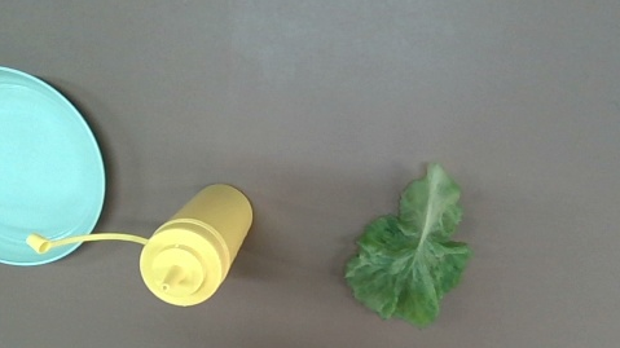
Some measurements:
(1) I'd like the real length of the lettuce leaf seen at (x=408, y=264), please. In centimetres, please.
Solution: 15.7 cm.
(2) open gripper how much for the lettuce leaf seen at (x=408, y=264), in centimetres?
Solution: 10.7 cm.
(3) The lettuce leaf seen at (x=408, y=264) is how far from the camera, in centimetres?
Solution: 51.3 cm.
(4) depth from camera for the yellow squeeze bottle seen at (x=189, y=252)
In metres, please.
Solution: 0.356 m.
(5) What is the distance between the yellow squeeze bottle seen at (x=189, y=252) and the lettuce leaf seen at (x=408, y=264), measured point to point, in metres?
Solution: 0.243 m.
